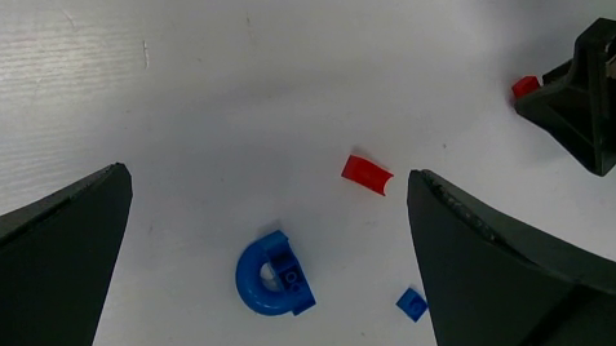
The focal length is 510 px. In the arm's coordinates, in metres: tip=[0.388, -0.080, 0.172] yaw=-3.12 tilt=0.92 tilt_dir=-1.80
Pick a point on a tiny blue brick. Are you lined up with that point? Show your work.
Tiny blue brick: at (411, 304)
Where the gripper would land if lowered vertically: (195, 144)
Gap right in the image ~ 0.150 m
Gap up in the image ~ -0.112 m
Image right, in the arm's axes = (cos(yaw), sin(yaw)) = (cos(-3.12), sin(-3.12)) = (-1.000, -0.022)
Image up, in the arm's axes = (-sin(yaw), cos(yaw)) = (0.022, -1.000)
Move = gap right * image right + gap up * image up = 0.150 * (-1.000, -0.022) + (-0.112) * (0.022, -1.000) = (-0.152, 0.109) m
New position = tip + move = (0.388, -0.080) + (-0.152, 0.109) = (0.236, 0.029) m
Distance to move = sqrt((-0.152)**2 + 0.109**2) = 0.187 m
Lined up (within 0.02 m)? 0.187 >= 0.02, so no
